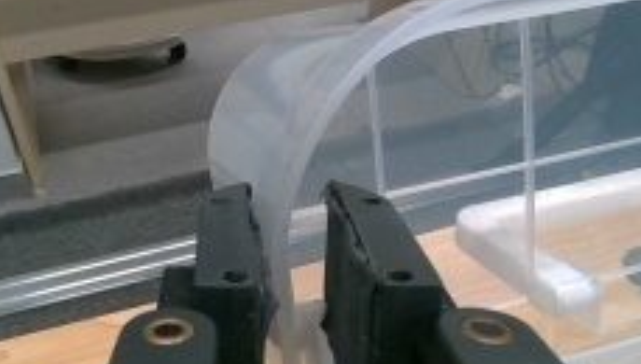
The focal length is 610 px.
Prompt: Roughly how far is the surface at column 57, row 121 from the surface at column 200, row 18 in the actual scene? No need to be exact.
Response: 0.6 m

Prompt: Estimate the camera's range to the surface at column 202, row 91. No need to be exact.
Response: 1.7 m

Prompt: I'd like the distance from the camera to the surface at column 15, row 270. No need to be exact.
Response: 1.2 m

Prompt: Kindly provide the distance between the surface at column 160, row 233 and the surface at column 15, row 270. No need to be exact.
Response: 0.3 m

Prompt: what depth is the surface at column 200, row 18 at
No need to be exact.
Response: 1.3 m

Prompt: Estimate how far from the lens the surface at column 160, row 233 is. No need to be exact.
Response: 1.3 m

